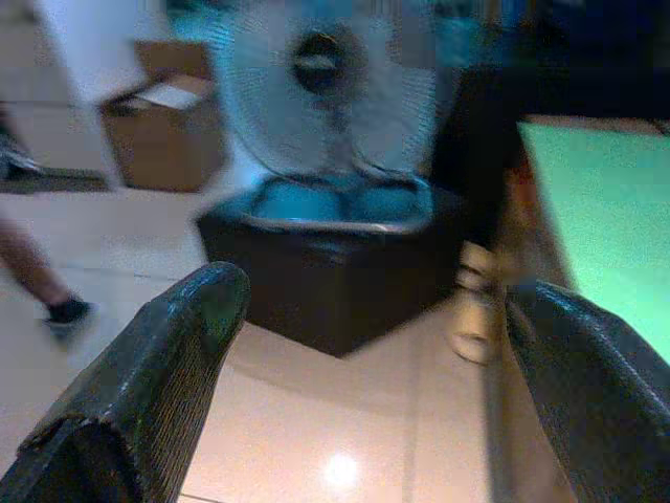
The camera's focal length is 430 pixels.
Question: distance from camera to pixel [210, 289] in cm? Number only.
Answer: 8.6

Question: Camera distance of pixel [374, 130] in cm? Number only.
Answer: 78.4

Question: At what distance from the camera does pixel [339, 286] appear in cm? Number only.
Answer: 81.7

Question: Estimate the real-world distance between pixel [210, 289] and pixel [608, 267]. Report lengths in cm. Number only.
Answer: 38.1

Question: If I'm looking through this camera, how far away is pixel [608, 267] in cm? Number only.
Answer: 36.6

